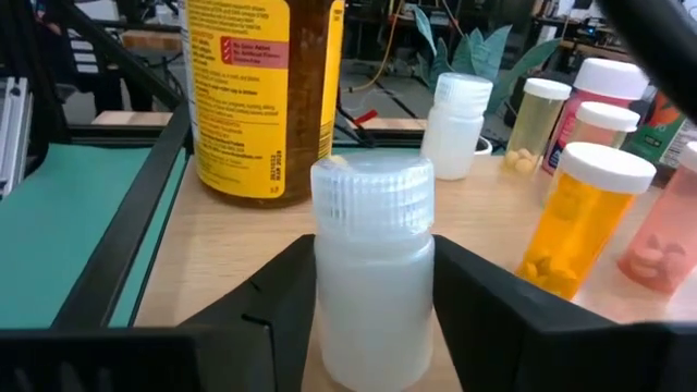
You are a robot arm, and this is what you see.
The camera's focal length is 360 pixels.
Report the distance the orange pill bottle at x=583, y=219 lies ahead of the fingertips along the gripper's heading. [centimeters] 1.5 cm
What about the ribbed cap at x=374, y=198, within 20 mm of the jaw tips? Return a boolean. false
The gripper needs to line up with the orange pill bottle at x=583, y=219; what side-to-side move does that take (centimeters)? 7.1 cm right
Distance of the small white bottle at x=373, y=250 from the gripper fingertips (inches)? 1.0 in
